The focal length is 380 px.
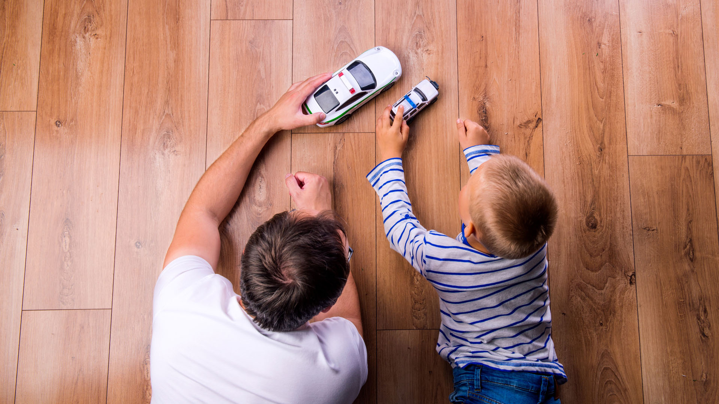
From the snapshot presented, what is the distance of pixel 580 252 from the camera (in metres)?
1.03

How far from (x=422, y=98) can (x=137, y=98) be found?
2.57 feet

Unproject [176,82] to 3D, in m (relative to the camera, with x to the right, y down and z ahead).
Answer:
(-0.51, -0.33, 1.05)

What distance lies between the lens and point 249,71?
1.05 m

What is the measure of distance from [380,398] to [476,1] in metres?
1.12

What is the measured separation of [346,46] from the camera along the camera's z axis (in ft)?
3.46

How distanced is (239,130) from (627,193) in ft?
3.54

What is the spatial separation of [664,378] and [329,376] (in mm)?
951

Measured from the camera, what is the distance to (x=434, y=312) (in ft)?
3.33

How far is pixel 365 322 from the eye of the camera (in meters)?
1.01

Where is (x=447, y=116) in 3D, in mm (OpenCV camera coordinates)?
(242, -235, 1045)

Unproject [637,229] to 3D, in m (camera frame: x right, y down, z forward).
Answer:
(0.76, 0.08, 1.03)

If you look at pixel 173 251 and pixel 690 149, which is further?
pixel 690 149

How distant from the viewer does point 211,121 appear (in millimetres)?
1047

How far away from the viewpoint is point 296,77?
1.05m

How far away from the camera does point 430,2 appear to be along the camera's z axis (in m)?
1.06

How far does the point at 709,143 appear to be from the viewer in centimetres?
105

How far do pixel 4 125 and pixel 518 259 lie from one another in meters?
1.37

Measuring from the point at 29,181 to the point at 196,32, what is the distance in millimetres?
612

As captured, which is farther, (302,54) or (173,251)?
(302,54)
